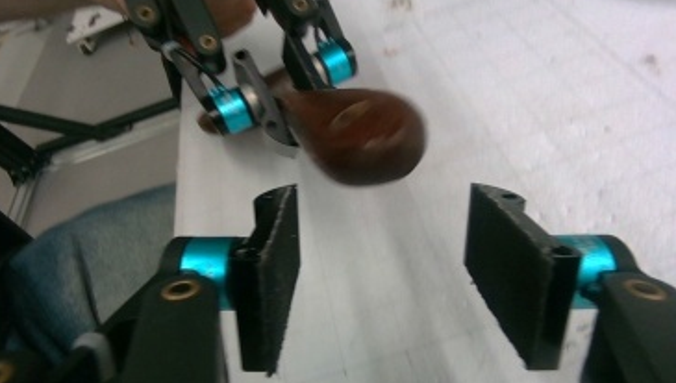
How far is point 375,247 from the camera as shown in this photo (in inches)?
7.04

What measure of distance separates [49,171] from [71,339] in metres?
1.475

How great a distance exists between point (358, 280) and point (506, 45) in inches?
6.44

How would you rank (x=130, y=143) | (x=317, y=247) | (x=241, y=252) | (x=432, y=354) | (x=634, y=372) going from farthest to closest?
1. (x=130, y=143)
2. (x=317, y=247)
3. (x=432, y=354)
4. (x=241, y=252)
5. (x=634, y=372)

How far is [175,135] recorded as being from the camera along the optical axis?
1380 mm

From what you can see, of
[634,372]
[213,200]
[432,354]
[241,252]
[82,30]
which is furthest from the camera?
[82,30]

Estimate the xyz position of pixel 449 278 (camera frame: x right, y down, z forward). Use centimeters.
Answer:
(4.5, 3.5, 16.1)

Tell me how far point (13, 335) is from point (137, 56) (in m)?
1.816

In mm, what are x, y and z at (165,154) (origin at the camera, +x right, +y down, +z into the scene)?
(-569, -122, 1338)

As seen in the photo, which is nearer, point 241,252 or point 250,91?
point 241,252

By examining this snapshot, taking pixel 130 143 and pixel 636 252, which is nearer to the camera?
pixel 636 252

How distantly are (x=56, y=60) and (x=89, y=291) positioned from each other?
224.2 cm

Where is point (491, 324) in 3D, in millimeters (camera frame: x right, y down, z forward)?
(57, 49, 147)

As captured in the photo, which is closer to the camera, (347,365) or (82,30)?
(347,365)

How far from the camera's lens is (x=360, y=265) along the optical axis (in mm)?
176

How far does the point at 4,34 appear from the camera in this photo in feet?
8.018

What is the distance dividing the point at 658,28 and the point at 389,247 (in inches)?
7.30

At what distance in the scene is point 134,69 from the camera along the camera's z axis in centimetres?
174.1

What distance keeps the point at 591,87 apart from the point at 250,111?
167 mm

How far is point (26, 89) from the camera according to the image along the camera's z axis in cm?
191.6

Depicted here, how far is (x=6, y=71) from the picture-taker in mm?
2106

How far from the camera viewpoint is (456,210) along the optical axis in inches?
7.04

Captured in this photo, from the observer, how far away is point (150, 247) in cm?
30.3
